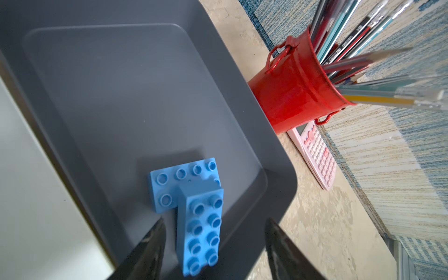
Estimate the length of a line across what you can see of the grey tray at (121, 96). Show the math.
True size: about 18.6 cm
Edge pixels: (64, 172), (241, 73)
Apparent size = sqrt((241 - 64)^2 + (172 - 73)^2) = 203 px
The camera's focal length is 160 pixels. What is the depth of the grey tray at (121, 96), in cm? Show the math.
Distance from the camera = focal length * true size / apparent size = 160 * 18.6 / 203 = 14.7 cm
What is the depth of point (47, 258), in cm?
10.3
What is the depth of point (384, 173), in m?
0.349
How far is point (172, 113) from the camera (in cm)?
17.7
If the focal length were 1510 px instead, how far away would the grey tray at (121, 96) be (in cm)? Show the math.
Distance from the camera = focal length * true size / apparent size = 1510 * 18.6 / 203 = 138.4 cm
